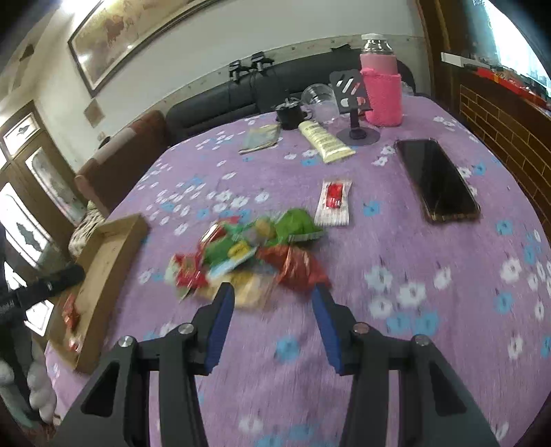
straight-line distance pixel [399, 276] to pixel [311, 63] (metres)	1.39
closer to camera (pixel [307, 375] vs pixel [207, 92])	pixel [307, 375]
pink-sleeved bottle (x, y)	[382, 93]
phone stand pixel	[355, 113]
